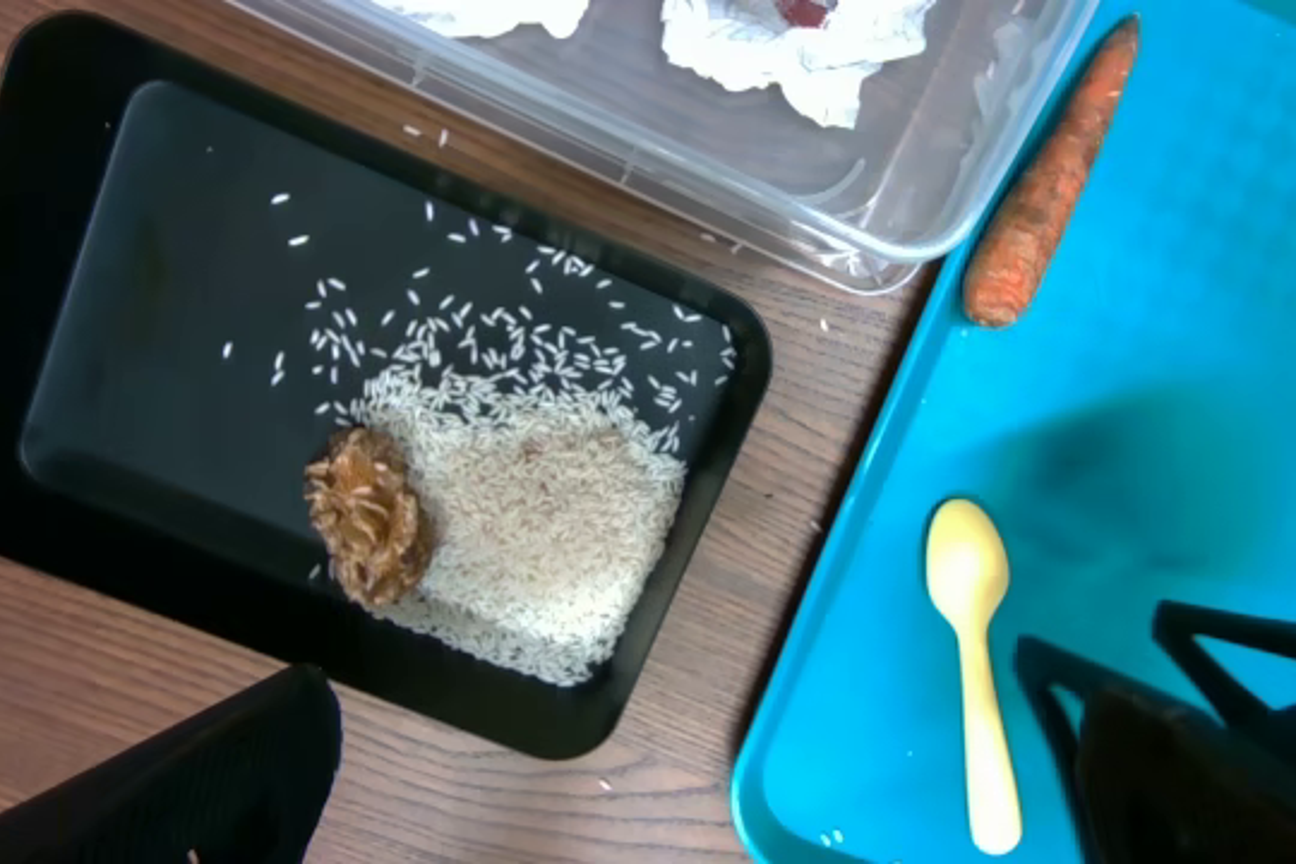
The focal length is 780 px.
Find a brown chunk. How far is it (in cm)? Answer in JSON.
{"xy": [370, 514], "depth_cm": 29.3}
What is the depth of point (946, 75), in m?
0.289
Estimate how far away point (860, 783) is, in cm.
34.0
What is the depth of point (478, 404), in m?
0.308
